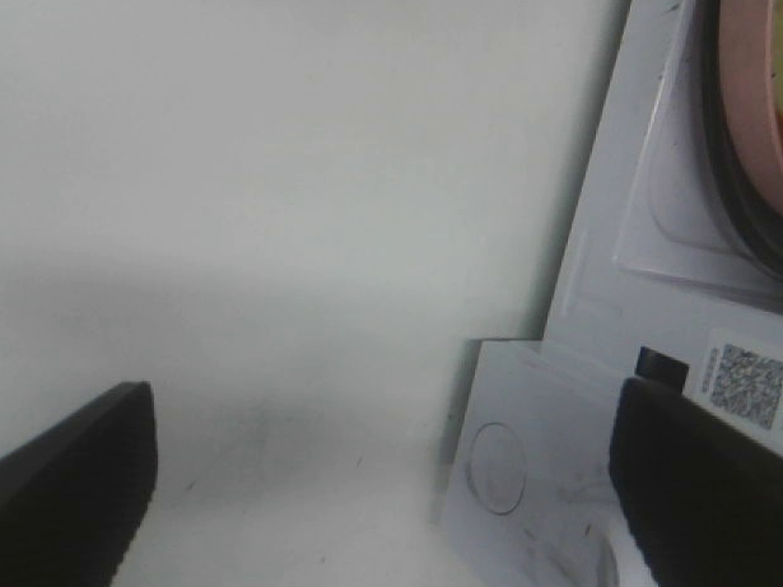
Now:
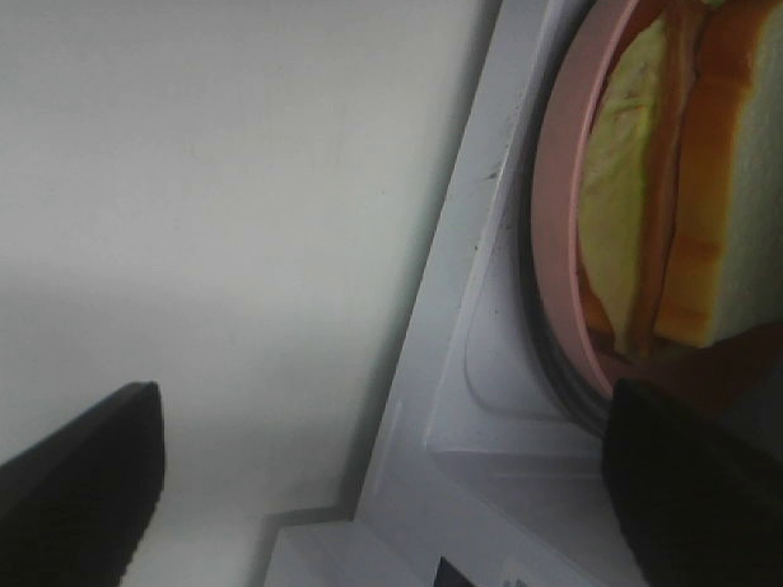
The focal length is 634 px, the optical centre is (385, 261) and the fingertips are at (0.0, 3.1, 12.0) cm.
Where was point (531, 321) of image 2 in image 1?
[710, 155]
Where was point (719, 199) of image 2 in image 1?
out of view
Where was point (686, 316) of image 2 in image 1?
out of view
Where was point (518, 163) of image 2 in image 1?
out of view
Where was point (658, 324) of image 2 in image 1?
out of view
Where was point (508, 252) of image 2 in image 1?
[686, 86]
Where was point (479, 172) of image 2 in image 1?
[661, 5]
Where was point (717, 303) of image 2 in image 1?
out of view
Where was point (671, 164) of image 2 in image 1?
out of view
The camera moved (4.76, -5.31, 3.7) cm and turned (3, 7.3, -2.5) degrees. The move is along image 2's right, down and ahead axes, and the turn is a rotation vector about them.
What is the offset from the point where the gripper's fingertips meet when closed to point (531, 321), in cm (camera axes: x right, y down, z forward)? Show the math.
Match in image 1: (710, 155)
Lens distortion: small
Corrected for the turn = (710, 155) rotated by (-3, -7.3, 2.5) degrees = (615, 205)
Parallax in y = 205 - 321 = -116 px
Pixels from centre = 205 - 261 = -56 px
Depth = (focal length * move down - pixels from centre * move ahead) / parallax = (634 * (-5.31) - (-56) * 3.7) / (-116) = (-3366.54 - (-207.2)) / (-116) = -3159.34 / (-116) = 27.2 cm
Right of the camera = (x - centre x) * depth / focal length = (531 - 385) * 27.2 / 634 = 6.3 cm
Down from the camera = (y - centre y) * depth / focal length = (321 - 261) * 27.2 / 634 = 2.6 cm
Offset = (right, down, depth) - fingertips = (6.3, 2.6, 27.2) - (0.0, 3.1, 12.0) = (6.3, -0.5, 15.2) cm
Between the fingers? no
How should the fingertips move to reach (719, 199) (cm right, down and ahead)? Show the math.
Match in image 1: out of view, so can't triangulate
Estimated depth: about 25.2 cm
Right of the camera: about 13.1 cm
Down from the camera: about -2.4 cm
Offset = (right, down, depth) - fingertips = (13.1, -2.4, 25.2) - (0.0, 3.1, 12.0) = (13.1, -5.5, 13.2) cm
Between the fingers? no
